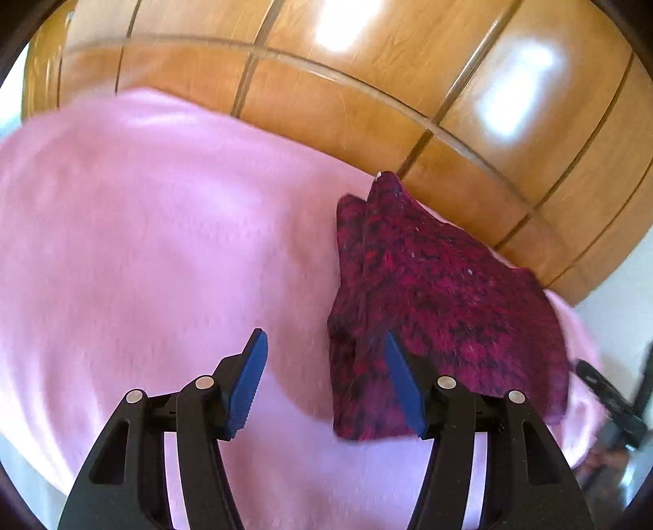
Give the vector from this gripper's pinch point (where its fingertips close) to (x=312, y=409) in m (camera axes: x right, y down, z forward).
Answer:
(-0.010, 0.059, 0.021)

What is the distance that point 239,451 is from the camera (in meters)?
0.11

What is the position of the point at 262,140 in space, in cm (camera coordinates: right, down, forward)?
(-10.2, -20.2, 34.7)

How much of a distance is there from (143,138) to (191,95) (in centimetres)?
29.1

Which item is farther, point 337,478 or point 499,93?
point 499,93

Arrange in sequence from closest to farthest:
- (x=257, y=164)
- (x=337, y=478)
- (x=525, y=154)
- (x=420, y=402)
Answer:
(x=420, y=402) < (x=337, y=478) < (x=257, y=164) < (x=525, y=154)

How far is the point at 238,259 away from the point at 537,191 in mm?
700

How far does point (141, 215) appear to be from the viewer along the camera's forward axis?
0.571 feet

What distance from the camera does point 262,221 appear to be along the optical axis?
237 mm

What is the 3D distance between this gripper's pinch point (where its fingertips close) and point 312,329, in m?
0.06

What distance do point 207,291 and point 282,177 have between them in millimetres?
191

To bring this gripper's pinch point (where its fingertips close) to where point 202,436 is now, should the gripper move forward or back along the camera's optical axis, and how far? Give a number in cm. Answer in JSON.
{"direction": "back", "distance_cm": 8.1}

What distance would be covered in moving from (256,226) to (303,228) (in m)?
0.05

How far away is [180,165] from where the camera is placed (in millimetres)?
231

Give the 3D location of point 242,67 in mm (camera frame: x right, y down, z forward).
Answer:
(-169, -405, 359)

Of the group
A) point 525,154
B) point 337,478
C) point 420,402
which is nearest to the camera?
point 420,402

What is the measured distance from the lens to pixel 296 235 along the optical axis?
246 millimetres

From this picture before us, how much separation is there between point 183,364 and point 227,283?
71 millimetres

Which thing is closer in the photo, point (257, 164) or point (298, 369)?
point (298, 369)

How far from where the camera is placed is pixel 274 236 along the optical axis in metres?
0.23

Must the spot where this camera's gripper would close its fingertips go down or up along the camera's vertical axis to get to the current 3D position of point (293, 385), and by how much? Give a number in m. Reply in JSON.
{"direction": "down", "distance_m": 0.044}

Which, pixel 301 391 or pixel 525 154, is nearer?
pixel 301 391

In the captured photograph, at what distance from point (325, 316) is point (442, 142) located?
45.0 cm

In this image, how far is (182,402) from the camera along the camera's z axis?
0.06m

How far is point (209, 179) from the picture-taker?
0.24 metres

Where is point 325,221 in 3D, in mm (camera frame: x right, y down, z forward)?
(-2, -56, 284)

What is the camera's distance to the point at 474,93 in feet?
1.12
